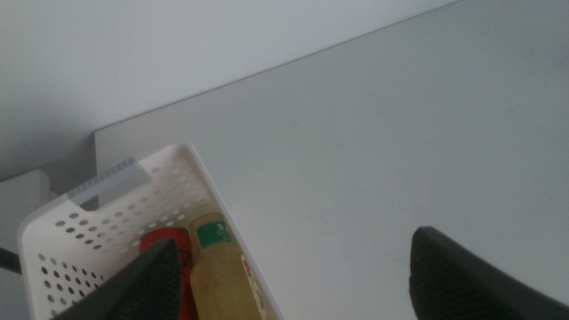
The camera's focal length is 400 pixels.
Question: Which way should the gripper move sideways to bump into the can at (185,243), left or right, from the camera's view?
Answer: Left.

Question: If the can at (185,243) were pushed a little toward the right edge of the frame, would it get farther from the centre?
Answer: No.

